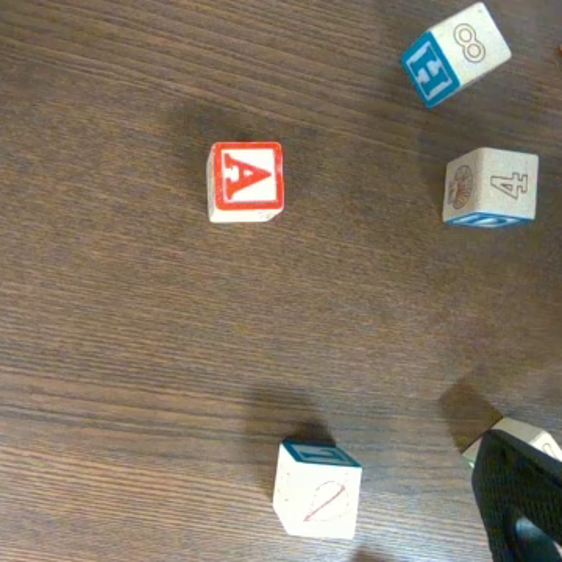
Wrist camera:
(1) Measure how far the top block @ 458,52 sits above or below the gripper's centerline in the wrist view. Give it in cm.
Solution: up 6.5
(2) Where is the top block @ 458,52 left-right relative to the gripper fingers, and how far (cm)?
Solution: right 10.5
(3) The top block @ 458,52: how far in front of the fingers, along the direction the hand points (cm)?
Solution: 18.3
